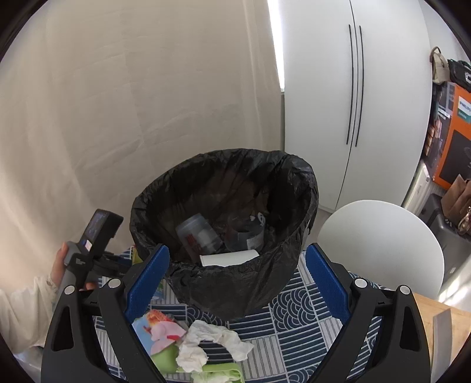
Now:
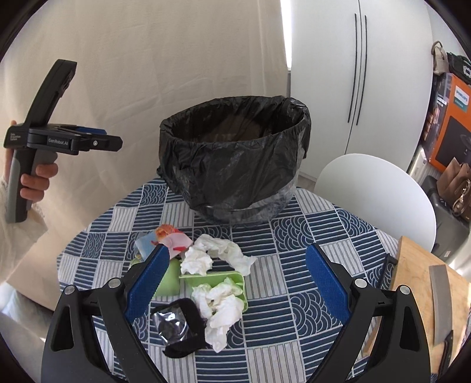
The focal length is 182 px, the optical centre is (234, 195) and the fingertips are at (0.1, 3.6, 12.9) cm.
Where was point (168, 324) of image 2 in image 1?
out of view
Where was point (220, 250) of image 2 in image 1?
[215, 339]
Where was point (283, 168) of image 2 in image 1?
[283, 278]
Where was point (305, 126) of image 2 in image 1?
[312, 213]
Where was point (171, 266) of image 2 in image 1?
[167, 353]
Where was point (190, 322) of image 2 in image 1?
out of view
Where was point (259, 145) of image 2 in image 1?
[252, 272]
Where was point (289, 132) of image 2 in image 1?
[292, 238]
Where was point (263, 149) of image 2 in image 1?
[257, 274]
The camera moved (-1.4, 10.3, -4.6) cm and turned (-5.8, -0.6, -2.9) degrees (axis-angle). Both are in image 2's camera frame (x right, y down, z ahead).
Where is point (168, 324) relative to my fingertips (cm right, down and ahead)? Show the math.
Same point in image 1: out of view, so can't triangulate
Depth by eye ~ 16.8 cm
Right of the camera ~ -8.0 cm
Down from the camera ~ 15.6 cm
Offset = (right, down, depth) - fingertips = (-8.0, 15.6, 16.8) - (0.1, 3.6, 12.9) = (-8.1, 12.0, 3.9) cm
Between the fingers? no
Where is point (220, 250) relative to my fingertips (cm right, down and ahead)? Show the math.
Same point in image 1: (215, 339)
Lens distortion: too large to triangulate
Depth by eye ~ 27.0 cm
Right of the camera ~ -2.2 cm
Down from the camera ~ 8.4 cm
Offset = (right, down, depth) - fingertips = (-2.2, 8.4, 27.0) - (0.1, 3.6, 12.9) = (-2.3, 4.8, 14.1) cm
Between the fingers? no
